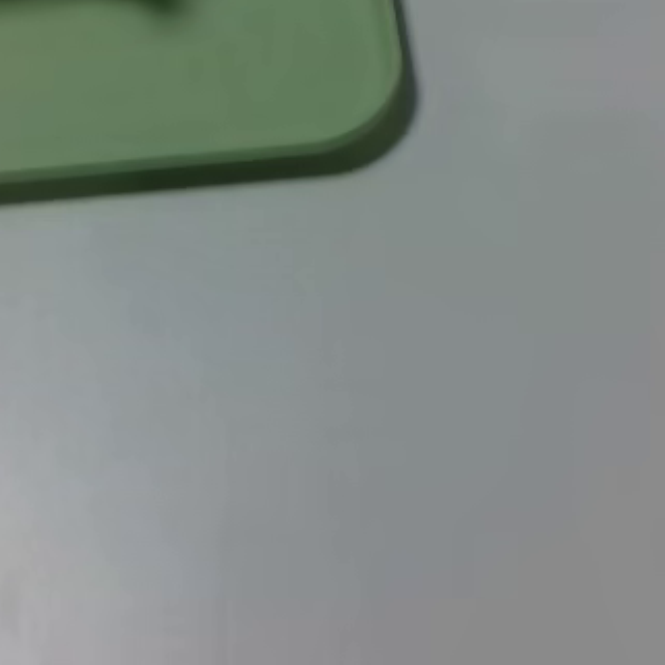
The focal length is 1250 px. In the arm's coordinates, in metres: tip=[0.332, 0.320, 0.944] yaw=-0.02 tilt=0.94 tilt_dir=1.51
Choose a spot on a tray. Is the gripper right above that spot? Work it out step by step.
Tray: pixel (5, 98)
Going straight down, the gripper lands: below the image
Offset right in the image ≈ -0.076 m
Offset up in the image ≈ 0.199 m
Image right, in the arm's axes = (cos(yaw), sin(yaw)) = (cos(-0.02), sin(-0.02)) = (1.000, -0.020)
Image up, in the arm's axes = (-sin(yaw), cos(yaw)) = (0.020, 1.000)
Move = offset right · image right + offset up · image up = -0.076 · (1.000, -0.020) + 0.199 · (0.020, 1.000) = (-0.072, 0.201) m
Target = tip + move = (0.332, 0.320) + (-0.072, 0.201) = (0.260, 0.521) m
Distance to move = √((-0.072)² + 0.201²) = 0.214 m
Lined up (within 0.02 m)? 0.214 ≥ 0.02, so no
